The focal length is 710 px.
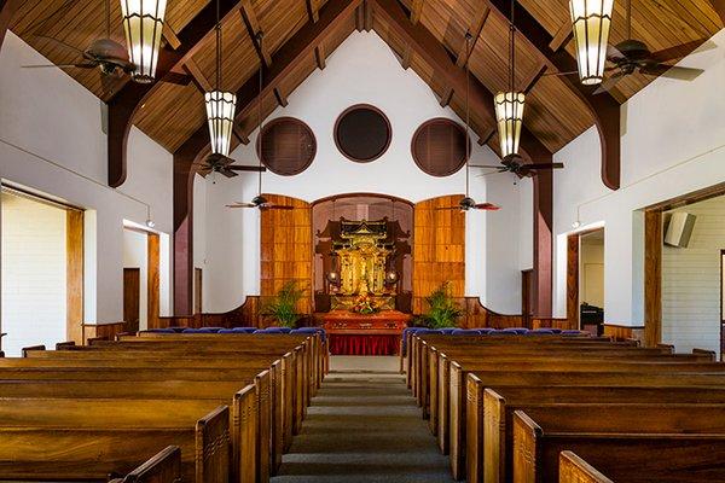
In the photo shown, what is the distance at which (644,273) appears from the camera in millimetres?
8898

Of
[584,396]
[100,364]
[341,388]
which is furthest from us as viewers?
[341,388]

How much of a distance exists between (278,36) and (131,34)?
7.48m

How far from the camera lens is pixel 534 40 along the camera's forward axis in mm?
9031

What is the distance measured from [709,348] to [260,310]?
818cm

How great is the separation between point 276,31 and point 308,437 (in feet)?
25.1

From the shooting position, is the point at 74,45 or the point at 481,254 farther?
the point at 481,254

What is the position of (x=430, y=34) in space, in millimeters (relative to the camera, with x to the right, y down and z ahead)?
(1145, -3476, 11836)

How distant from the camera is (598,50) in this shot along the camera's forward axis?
4.54 meters

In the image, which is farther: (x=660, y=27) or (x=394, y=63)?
(x=394, y=63)

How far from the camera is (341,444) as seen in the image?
17.6 ft

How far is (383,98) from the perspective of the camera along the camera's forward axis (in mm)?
14328

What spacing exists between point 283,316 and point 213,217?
8.68 feet

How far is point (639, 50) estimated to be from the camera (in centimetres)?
509

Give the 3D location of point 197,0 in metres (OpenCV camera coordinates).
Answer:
(-2.04, -2.99, 8.74)

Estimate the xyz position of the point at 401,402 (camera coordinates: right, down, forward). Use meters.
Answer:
(0.41, 1.68, 7.35)

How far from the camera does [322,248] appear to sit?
1466 centimetres

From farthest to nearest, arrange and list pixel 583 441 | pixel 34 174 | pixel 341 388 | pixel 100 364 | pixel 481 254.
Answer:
1. pixel 481 254
2. pixel 341 388
3. pixel 34 174
4. pixel 100 364
5. pixel 583 441

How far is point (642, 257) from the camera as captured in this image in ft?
29.2

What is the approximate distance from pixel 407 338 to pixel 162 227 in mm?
4843

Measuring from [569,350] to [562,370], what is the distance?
1499 millimetres

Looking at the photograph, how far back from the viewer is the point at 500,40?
10156mm

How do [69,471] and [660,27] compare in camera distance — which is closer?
[69,471]
